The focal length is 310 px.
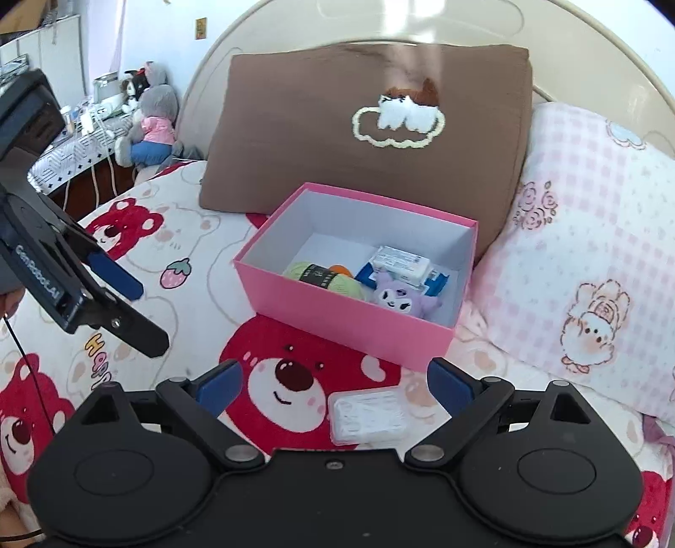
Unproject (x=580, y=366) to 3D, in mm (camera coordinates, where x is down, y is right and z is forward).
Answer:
(103, 342, 328)

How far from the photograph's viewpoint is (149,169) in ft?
3.194

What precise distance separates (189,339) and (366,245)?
328mm

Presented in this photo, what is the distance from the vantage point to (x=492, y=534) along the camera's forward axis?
34mm

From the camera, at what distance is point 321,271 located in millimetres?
411

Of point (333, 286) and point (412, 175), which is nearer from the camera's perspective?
point (333, 286)

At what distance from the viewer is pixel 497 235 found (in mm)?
430

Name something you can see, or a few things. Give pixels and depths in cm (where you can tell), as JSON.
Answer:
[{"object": "pink box", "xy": [349, 324], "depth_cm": 37.1}, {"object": "small clear case", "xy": [368, 415]}, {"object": "purple plush toy", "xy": [402, 298], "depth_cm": 40.6}]

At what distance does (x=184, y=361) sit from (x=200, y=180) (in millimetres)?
536

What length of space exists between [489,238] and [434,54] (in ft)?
0.978

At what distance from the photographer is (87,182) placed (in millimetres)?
907

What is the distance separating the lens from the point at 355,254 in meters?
0.529

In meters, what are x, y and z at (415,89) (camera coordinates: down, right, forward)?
(-0.300, 0.121, 0.384)

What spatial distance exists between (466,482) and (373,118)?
49.1cm

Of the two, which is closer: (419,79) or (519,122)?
(519,122)

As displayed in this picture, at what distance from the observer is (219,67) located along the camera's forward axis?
27.02 inches

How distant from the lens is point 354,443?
321 mm
